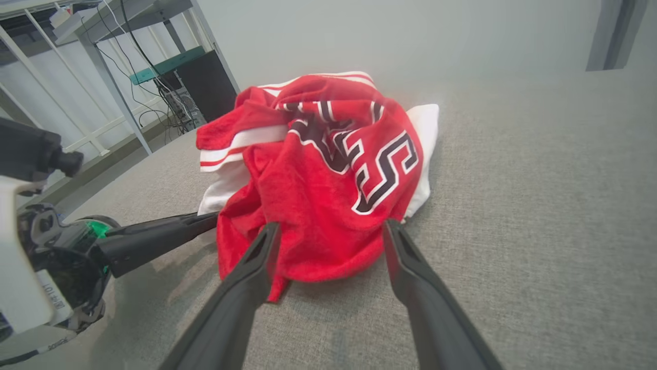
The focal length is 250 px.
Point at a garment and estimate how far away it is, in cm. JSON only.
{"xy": [318, 150], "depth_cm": 14.7}
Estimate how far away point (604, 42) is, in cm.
45.5
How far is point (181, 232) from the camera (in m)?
0.184
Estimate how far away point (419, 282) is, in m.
0.076
